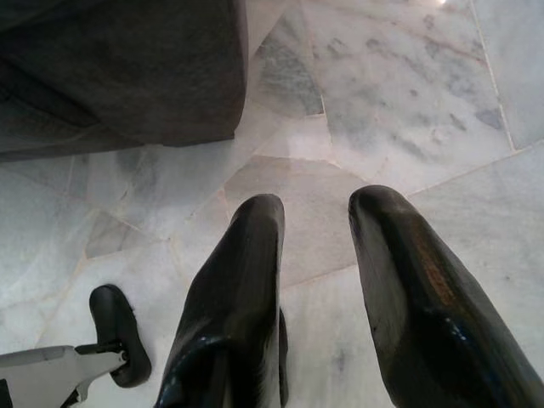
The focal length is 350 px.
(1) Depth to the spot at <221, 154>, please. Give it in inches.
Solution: 26.7 in
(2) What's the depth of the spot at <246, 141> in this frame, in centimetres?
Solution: 67.7 cm
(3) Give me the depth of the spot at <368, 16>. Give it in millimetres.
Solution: 685 mm
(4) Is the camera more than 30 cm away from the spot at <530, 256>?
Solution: yes
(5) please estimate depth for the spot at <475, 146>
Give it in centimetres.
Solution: 64.2 cm
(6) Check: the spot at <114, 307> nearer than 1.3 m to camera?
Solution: yes
